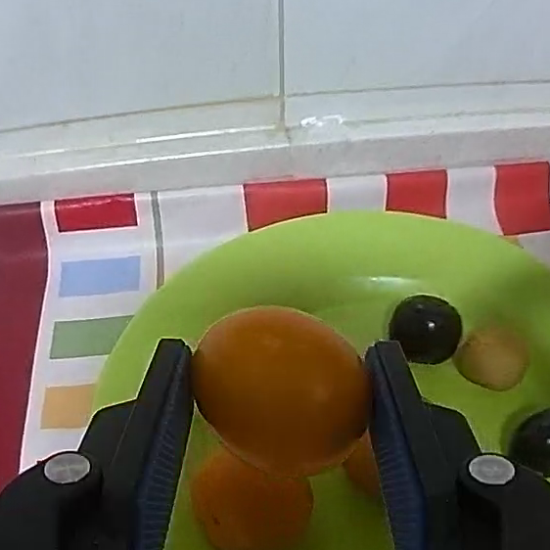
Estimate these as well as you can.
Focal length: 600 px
Input: Destination is the dark green round fruit @ x=429, y=328. Moving the orange @ x=282, y=386 there: closer to the camera or farther from the camera?
[A] closer
[B] farther
Output: [B]
Input: To end up at the orange @ x=282, y=386, should the dark green round fruit @ x=429, y=328 be nudged left or right?
[A] left
[B] right
Output: [A]
Input: Fingers open to 0.02 m. Is the orange @ x=282, y=386 too wide for them?
[A] Yes
[B] No
Output: [A]
